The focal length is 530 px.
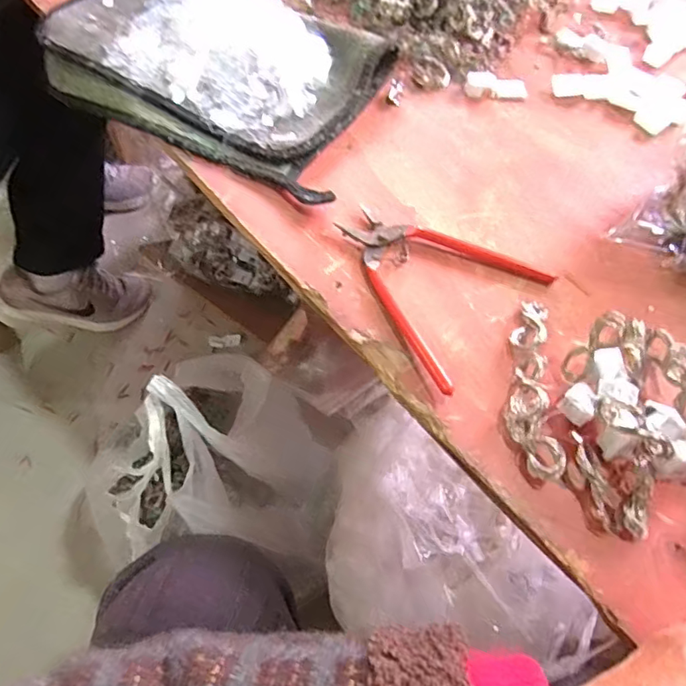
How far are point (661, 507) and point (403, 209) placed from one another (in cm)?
25.5

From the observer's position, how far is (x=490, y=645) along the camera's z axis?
648mm

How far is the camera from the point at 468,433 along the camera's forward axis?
31.0 cm

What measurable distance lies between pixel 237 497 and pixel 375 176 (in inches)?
19.60

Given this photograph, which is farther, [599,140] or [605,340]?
[599,140]

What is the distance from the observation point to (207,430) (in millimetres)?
503

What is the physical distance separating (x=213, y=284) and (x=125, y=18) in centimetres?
32.5

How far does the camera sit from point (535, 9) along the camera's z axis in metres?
0.553

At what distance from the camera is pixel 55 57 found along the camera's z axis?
466 mm

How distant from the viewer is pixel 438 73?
1.586ft

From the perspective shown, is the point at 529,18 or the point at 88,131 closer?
the point at 529,18

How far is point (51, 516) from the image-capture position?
2.672 ft

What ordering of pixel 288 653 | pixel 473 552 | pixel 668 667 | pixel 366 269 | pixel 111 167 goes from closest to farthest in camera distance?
pixel 668 667 < pixel 288 653 < pixel 366 269 < pixel 473 552 < pixel 111 167

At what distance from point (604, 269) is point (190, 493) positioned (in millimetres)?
443

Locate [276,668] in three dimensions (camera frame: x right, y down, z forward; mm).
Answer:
(-30, 146, 236)

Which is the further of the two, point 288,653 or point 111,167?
point 111,167

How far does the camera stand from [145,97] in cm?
42.9

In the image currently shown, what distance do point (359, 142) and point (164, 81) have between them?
0.168 meters

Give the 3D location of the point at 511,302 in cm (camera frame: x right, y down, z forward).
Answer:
(11.5, -2.8, 36.0)

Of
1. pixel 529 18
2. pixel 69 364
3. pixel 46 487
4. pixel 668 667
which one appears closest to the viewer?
pixel 668 667

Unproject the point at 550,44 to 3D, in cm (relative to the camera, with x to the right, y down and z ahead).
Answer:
(20.9, -30.0, 53.0)

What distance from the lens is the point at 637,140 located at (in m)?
0.463

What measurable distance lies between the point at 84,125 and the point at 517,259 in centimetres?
62.6
